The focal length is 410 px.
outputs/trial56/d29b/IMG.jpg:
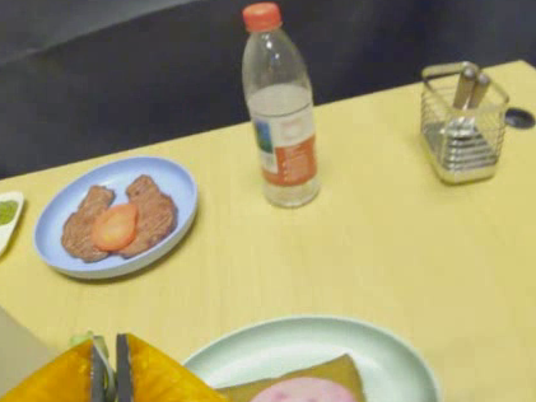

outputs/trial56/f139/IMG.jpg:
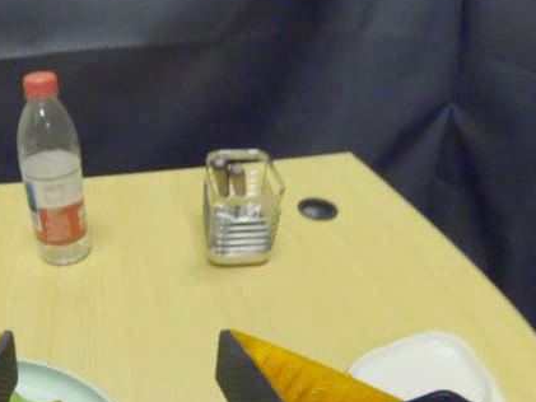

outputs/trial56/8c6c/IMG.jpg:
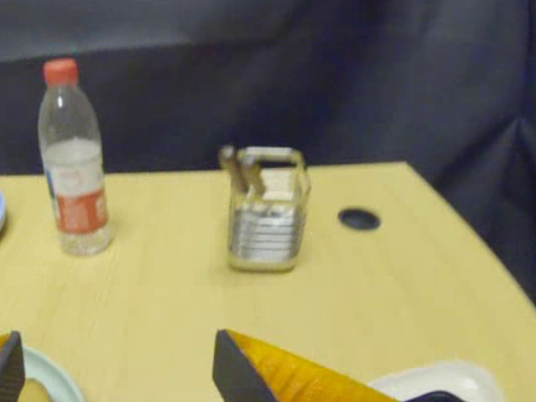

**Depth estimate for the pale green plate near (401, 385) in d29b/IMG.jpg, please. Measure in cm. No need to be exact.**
About 27 cm

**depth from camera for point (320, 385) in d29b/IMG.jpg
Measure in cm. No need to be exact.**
About 27 cm

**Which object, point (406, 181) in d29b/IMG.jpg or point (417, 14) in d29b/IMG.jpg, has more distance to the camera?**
Point (417, 14) in d29b/IMG.jpg

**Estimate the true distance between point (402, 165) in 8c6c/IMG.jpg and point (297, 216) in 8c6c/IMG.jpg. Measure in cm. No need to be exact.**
About 37 cm

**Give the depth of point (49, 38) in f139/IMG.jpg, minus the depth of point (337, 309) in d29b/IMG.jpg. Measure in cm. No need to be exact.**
20 cm

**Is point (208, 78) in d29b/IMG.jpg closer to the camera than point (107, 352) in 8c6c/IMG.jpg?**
Nope

